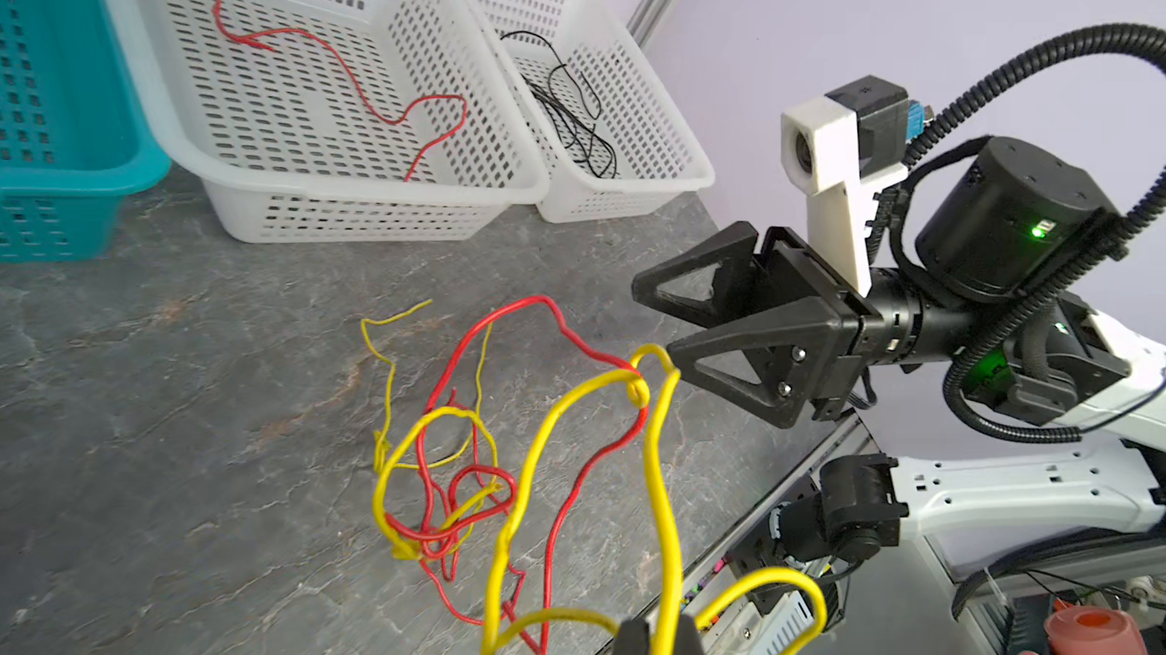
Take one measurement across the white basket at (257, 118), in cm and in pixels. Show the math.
Actual size ≈ 26.7 cm
Edge pixels: (138, 92), (510, 92)
Size in pixels = 510 - 138 = 372 px
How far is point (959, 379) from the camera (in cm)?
29.4
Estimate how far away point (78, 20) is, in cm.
30.2
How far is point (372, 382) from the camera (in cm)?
38.2
